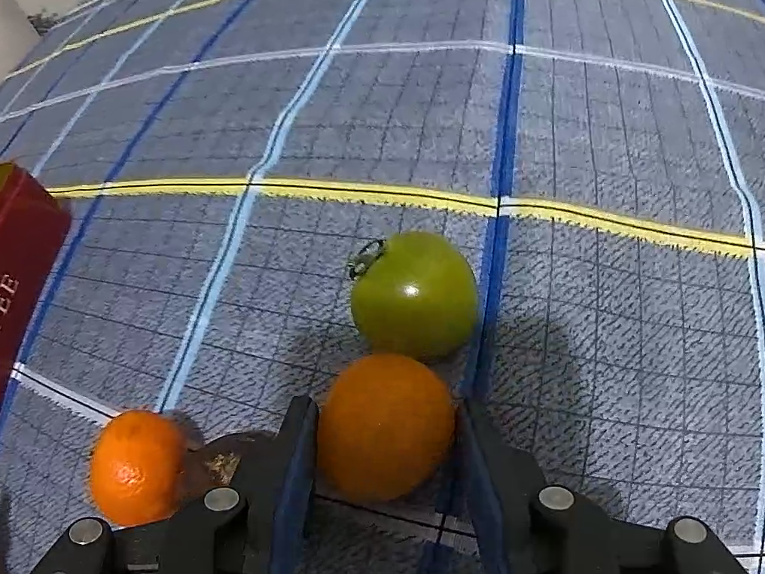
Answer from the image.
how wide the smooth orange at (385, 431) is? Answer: 0.031m.
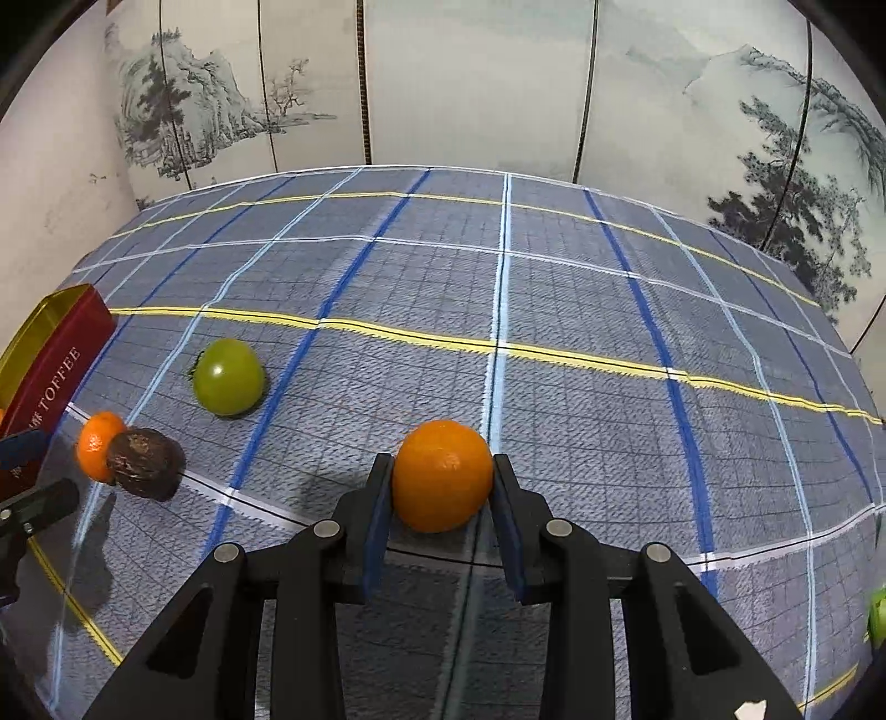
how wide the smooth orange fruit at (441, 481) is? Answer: 0.032m.
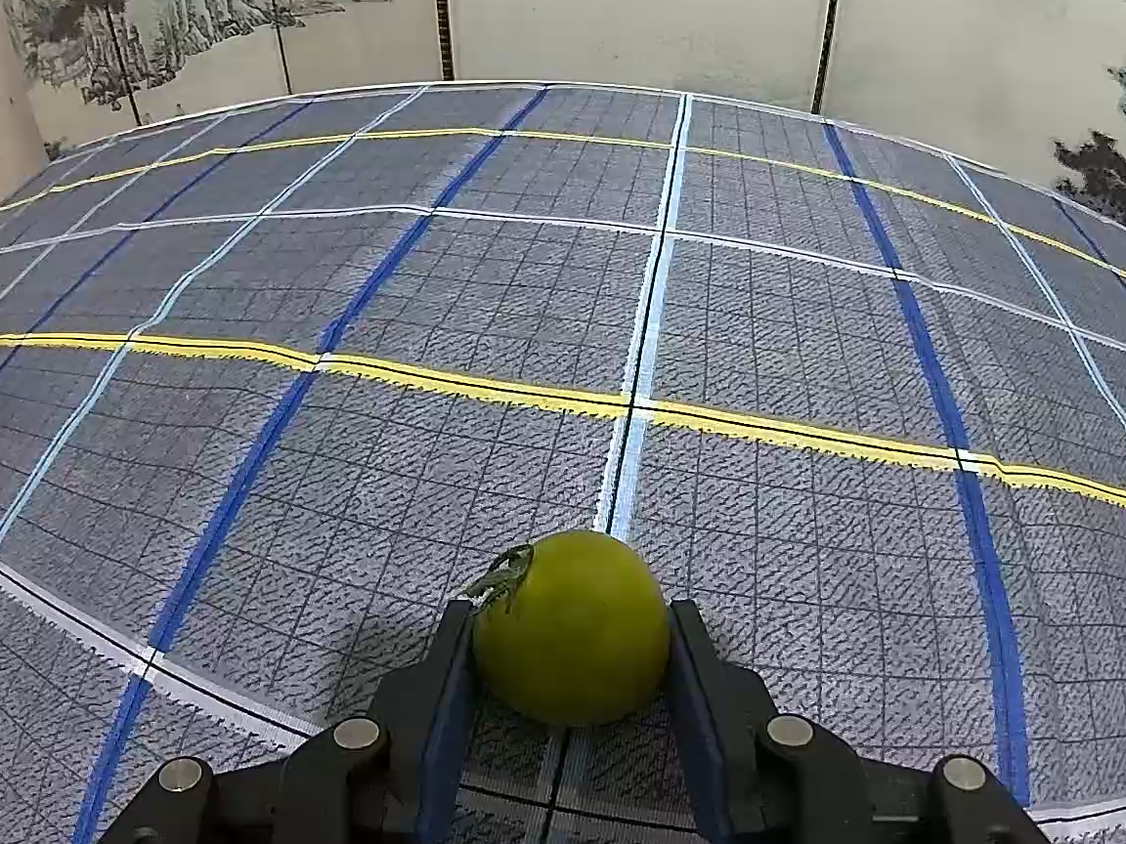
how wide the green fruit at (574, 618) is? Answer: 0.035m.
